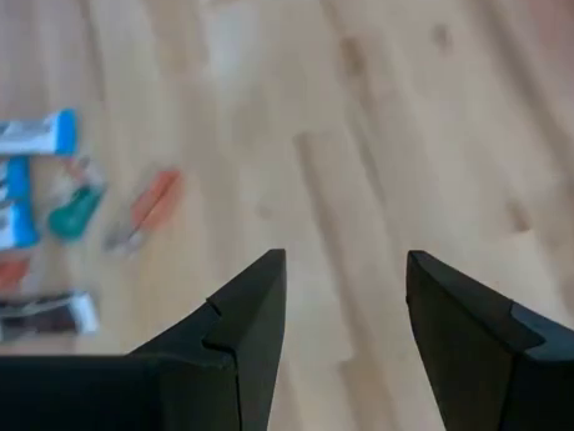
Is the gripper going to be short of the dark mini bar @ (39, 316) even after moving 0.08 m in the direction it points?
yes
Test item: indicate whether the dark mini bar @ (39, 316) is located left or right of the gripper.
left
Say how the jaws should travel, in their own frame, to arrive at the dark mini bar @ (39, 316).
0.193 m left / 0.106 m down / 0.125 m forward
